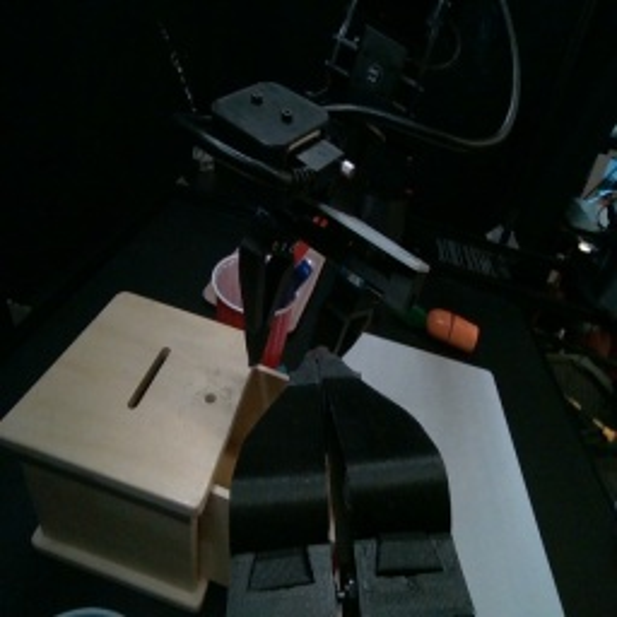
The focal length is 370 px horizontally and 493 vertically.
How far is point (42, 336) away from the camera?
410mm

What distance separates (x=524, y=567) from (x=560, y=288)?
51.2 cm

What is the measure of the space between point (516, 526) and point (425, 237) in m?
0.46

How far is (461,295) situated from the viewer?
614 mm

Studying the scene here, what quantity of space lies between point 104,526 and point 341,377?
0.737ft

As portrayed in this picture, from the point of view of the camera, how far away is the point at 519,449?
0.42 meters

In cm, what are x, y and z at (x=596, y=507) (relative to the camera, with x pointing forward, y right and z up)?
(38.6, 30.1, -15.1)

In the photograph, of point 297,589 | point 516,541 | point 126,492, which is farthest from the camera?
point 516,541

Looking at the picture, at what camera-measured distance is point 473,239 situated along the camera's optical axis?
0.74 metres

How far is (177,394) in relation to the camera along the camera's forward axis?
0.27 m

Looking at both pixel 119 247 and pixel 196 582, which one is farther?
pixel 119 247

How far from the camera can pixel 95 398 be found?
25.6cm

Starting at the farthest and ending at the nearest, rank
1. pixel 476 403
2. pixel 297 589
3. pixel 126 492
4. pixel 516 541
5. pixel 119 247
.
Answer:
pixel 119 247 → pixel 476 403 → pixel 516 541 → pixel 126 492 → pixel 297 589

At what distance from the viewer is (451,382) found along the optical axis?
469 millimetres

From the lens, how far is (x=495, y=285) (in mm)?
641

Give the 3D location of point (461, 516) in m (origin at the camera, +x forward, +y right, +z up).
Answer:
(0.350, 0.145, -0.144)

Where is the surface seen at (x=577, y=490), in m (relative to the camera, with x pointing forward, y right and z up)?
(0.396, 0.289, -0.142)

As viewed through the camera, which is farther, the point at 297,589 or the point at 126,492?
the point at 126,492

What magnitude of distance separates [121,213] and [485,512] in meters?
0.59

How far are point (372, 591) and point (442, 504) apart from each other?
18 mm

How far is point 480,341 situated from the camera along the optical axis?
21.31 inches

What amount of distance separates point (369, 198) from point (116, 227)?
421 mm
